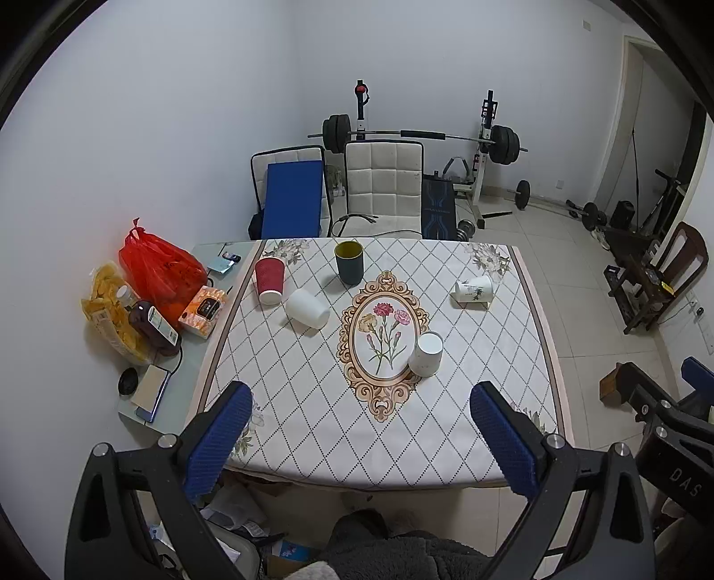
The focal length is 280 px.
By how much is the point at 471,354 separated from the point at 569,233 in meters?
2.388

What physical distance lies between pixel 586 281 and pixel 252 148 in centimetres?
250.8

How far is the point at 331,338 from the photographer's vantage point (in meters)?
0.634

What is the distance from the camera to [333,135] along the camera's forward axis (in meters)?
1.710

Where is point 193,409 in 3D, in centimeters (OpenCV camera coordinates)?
(-39.3, 25.2, 52.4)

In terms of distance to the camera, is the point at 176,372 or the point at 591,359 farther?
the point at 591,359

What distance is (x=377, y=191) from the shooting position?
4.445 feet

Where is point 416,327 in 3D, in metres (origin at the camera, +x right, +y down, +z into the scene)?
(0.134, 0.060, 0.638)

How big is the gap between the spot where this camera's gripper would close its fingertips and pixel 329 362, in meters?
0.481

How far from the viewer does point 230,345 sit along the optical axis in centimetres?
63.4

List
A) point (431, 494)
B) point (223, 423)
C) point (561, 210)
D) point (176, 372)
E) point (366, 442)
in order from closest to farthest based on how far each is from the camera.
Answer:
point (223, 423) → point (366, 442) → point (176, 372) → point (431, 494) → point (561, 210)

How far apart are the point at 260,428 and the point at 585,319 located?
6.543ft

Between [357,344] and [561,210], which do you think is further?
[561,210]

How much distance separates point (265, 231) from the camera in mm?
1260

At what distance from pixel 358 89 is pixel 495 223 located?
5.079 ft

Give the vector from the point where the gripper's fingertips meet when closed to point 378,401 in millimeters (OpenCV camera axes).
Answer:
(38, 167, 401)

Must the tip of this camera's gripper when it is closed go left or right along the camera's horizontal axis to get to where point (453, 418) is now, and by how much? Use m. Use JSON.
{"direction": "right", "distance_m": 0.189}

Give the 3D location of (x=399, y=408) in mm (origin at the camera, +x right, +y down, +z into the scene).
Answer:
(80, 214, 521)

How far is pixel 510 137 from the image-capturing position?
152.7cm

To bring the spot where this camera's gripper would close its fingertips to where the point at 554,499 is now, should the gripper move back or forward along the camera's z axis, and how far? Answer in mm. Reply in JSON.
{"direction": "back", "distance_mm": 85}

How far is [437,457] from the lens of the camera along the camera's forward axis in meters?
0.449

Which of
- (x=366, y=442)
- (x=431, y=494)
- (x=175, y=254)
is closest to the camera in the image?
(x=366, y=442)

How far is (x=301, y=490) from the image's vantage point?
3.114 ft

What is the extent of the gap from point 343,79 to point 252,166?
1236 mm

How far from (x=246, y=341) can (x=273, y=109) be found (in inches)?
60.55

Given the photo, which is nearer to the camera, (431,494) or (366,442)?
(366,442)

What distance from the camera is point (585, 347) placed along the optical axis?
1.287 meters
